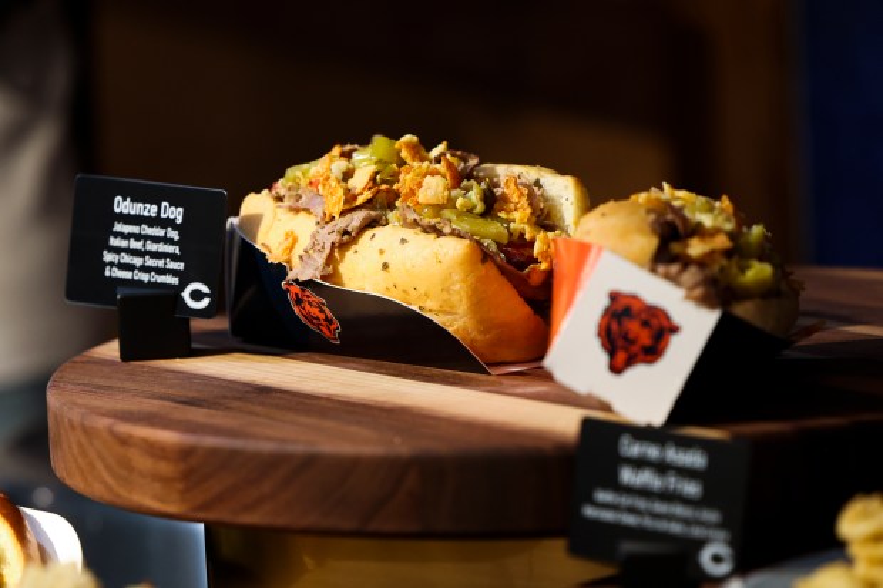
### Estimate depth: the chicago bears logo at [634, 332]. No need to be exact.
I'd estimate 83 cm.

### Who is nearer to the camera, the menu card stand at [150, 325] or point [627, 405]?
Point [627, 405] is closer.

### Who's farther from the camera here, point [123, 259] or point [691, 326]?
Point [123, 259] lies farther out.

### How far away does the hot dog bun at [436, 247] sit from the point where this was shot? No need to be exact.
Depth: 96 cm.

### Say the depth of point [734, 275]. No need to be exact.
Looks like 86 cm.

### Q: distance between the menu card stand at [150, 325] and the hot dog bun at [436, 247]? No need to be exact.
I get 16 cm.

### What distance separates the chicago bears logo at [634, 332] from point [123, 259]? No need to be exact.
About 33 cm apart.

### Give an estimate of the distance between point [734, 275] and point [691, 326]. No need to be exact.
Looks like 4 cm.

